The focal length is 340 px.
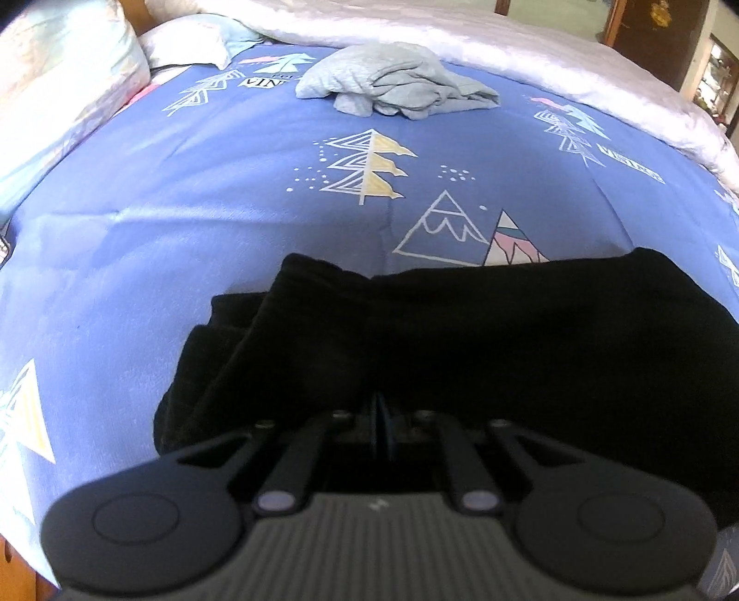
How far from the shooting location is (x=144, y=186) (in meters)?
0.261

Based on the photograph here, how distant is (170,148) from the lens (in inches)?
11.90

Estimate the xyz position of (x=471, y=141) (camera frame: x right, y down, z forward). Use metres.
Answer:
(0.111, -0.209, 0.359)

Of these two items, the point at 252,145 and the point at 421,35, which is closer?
the point at 252,145

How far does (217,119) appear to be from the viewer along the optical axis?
0.343 m

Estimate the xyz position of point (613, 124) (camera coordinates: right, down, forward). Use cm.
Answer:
(54.1, -44.2, 55.5)

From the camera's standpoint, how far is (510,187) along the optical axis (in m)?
0.310

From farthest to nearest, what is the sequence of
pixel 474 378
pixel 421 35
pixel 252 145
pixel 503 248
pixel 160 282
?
pixel 421 35 → pixel 252 145 → pixel 503 248 → pixel 160 282 → pixel 474 378

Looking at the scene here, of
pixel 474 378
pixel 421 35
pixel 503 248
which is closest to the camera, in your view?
pixel 474 378

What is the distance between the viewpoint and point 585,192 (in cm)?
33.6

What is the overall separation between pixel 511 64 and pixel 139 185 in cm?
74.5

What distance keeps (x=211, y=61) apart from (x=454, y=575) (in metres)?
0.780

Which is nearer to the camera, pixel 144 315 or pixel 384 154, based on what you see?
pixel 144 315

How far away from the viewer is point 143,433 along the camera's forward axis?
14.4 centimetres

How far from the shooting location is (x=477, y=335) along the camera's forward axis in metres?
0.170

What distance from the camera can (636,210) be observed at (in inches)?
13.39

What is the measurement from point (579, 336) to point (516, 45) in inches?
31.84

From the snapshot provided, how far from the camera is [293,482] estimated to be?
0.062 meters

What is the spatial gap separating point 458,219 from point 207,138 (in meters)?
0.290

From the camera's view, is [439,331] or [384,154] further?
[384,154]

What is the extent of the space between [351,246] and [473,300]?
98mm

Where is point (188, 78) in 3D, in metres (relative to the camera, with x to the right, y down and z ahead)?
(-0.355, -0.447, 0.453)

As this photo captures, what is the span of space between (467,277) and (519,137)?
331mm
